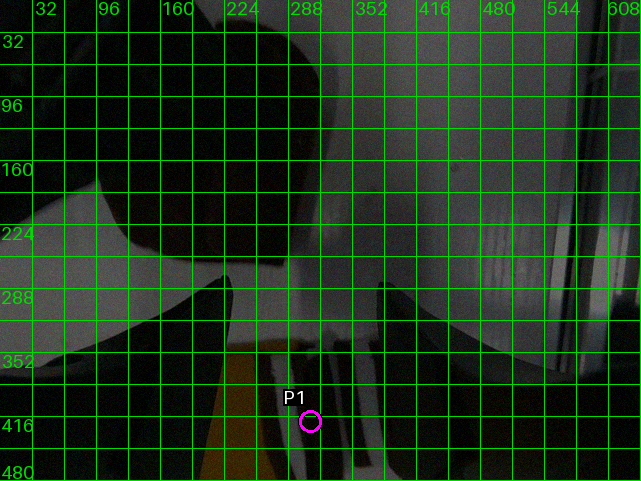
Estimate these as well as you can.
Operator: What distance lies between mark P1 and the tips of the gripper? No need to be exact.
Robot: 9 cm.
